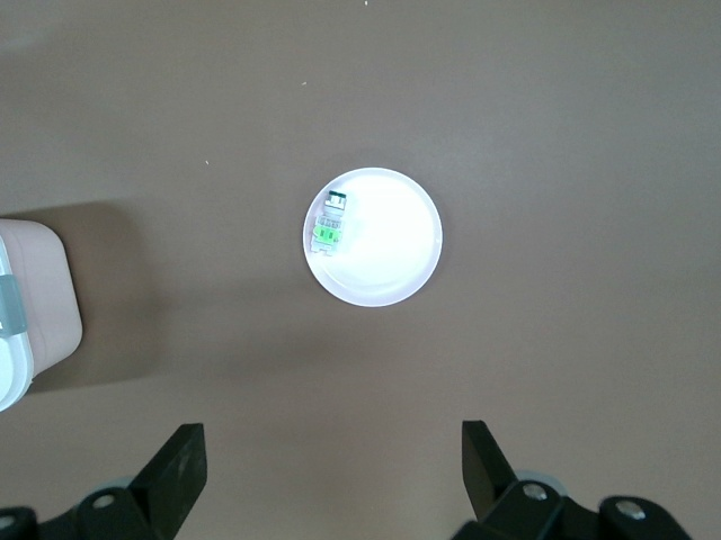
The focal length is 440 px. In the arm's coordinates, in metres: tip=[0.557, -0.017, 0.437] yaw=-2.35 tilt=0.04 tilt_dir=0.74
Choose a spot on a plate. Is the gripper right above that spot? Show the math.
Plate: pixel (381, 255)
Going straight down, the gripper lands at: (366, 278)
Offset right in the picture ≈ 0.021 m
Offset up in the picture ≈ 0.031 m
Picture right, in the arm's axes = (cos(yaw), sin(yaw)) = (cos(-2.35), sin(-2.35)) = (-0.703, -0.711)
Picture up, in the arm's axes = (-sin(yaw), cos(yaw)) = (0.711, -0.703)
Move = offset right * picture right + offset up * picture up = 0.021 * (-0.703, -0.711) + 0.031 * (0.711, -0.703) = (0.007, -0.037) m
New position = tip + move = (0.557, -0.017) + (0.007, -0.037) = (0.564, -0.054) m
Distance to move = sqrt(0.007^2 + (-0.037)^2) = 0.038 m
Lined up (within 0.02 m)? 0.038 >= 0.02, so no
